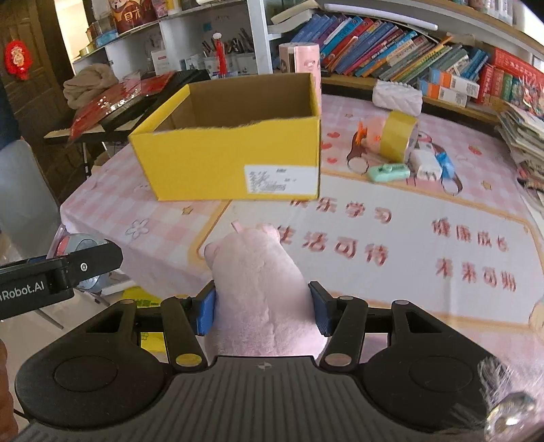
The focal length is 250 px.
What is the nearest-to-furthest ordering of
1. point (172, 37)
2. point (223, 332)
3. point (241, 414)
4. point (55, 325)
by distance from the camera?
point (241, 414) < point (223, 332) < point (172, 37) < point (55, 325)

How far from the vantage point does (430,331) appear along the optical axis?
0.065 meters

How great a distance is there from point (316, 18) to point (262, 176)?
590 mm

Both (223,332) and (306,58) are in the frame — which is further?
(306,58)

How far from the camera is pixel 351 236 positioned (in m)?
0.284

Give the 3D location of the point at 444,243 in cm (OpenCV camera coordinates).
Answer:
(22.7, 2.2, 25.7)

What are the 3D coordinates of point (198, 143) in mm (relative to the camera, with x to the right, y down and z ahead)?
(-75, -97, 284)

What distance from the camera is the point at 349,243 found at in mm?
278

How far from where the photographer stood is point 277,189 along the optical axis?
1.063 ft

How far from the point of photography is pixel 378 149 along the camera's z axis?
1.199 feet

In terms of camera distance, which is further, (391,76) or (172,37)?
(172,37)

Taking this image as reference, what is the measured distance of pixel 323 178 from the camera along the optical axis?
0.361 m

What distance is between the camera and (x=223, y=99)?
441 millimetres

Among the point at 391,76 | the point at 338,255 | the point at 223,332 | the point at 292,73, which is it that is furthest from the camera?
the point at 391,76

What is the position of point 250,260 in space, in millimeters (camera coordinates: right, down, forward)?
(-6, 18, 134)

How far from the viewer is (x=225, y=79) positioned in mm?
411

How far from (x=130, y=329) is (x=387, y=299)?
0.768 feet

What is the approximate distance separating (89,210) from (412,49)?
0.862 m

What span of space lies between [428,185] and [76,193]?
66.3 cm

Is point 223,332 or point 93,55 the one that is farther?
point 93,55

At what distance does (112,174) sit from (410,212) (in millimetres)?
541

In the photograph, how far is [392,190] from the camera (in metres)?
0.328

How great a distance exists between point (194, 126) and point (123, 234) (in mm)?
265
